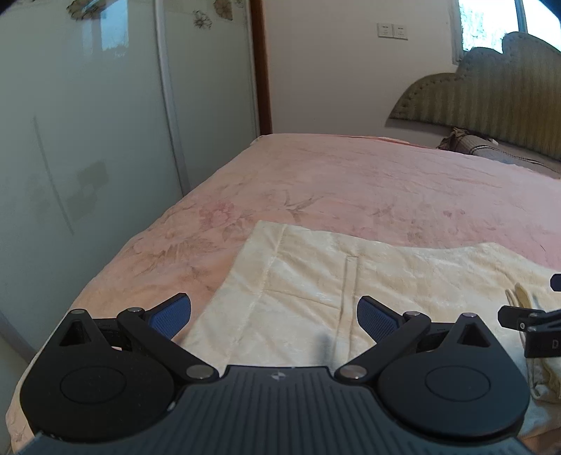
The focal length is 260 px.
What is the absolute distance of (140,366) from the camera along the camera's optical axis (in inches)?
2.27

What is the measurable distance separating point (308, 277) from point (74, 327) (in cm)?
20.4

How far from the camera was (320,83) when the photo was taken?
4.461ft

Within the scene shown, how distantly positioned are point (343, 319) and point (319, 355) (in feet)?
0.138

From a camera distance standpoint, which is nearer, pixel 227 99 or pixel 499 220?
pixel 499 220

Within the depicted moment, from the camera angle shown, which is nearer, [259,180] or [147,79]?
[259,180]

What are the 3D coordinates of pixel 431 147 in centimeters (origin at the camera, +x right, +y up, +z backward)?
(90.5, 51.6, -128.6)

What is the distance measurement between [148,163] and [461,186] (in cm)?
87.2

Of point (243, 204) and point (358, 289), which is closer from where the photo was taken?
point (358, 289)

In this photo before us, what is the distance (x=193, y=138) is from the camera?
38.19 inches

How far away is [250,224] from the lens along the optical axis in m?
0.341

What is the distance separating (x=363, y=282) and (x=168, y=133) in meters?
0.845

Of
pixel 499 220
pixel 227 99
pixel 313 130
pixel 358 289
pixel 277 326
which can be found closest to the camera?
pixel 277 326

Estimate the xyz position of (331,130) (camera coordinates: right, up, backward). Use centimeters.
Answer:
(33.0, 64.5, -150.4)

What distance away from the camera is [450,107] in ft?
3.616

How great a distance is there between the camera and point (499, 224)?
33.5 cm

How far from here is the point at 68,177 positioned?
484 millimetres

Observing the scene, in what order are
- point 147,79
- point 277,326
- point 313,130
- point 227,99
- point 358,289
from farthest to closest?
point 313,130
point 227,99
point 147,79
point 358,289
point 277,326

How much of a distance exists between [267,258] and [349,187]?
24.8cm

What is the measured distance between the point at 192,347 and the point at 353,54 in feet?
5.198

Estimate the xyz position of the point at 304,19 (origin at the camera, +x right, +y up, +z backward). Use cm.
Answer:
(15.8, 127.2, -114.6)

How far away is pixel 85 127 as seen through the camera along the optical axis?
511 mm

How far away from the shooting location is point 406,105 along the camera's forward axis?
1209mm
